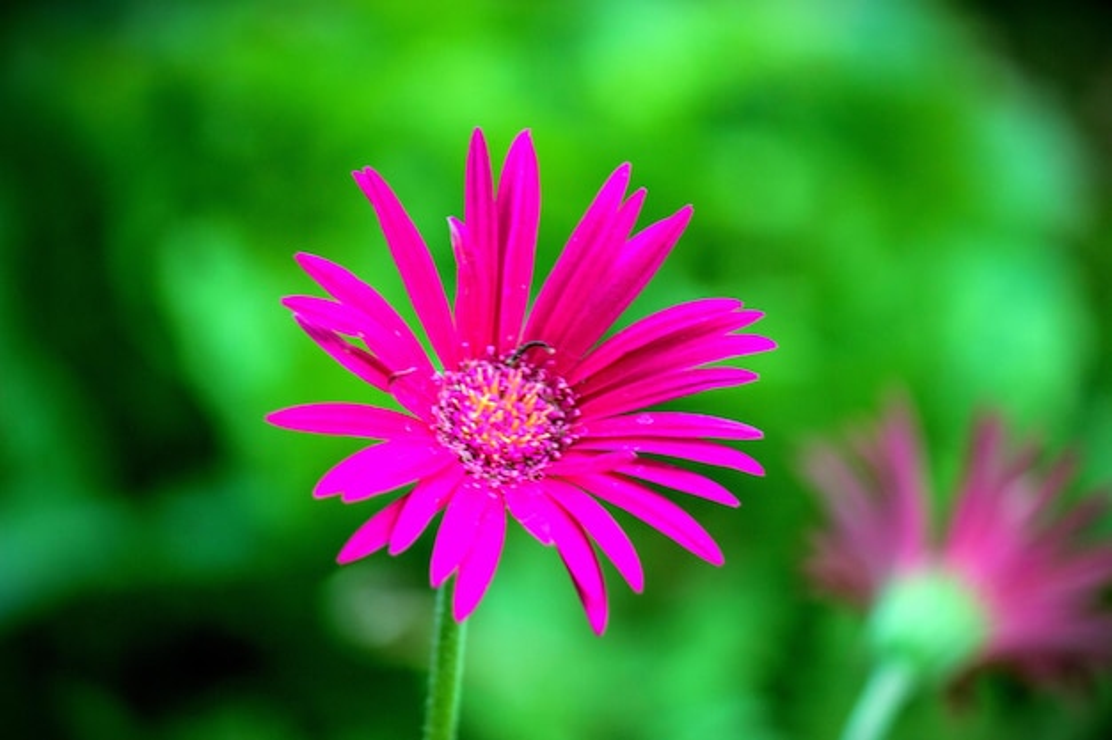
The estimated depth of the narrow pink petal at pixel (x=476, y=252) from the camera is 36 centimetres.
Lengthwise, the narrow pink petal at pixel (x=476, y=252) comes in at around 4 centimetres.
